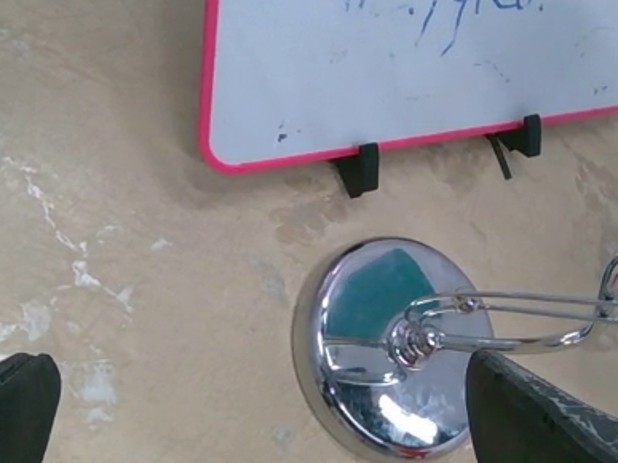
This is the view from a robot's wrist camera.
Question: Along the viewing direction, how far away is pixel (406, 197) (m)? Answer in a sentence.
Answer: It's roughly 0.49 m from the lens.

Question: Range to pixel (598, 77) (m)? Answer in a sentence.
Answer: Its depth is about 0.54 m.

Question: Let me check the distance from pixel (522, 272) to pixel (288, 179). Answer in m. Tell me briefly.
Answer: Close to 0.20 m.

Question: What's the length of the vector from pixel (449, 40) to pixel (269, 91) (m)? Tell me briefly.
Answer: About 0.13 m, straight-line.

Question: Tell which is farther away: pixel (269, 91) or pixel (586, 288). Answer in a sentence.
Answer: Pixel (586, 288) is further away.

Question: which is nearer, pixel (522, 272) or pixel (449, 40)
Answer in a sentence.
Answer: The nearer one is pixel (449, 40).

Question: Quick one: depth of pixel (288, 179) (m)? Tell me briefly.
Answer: Somewhere near 0.45 m.

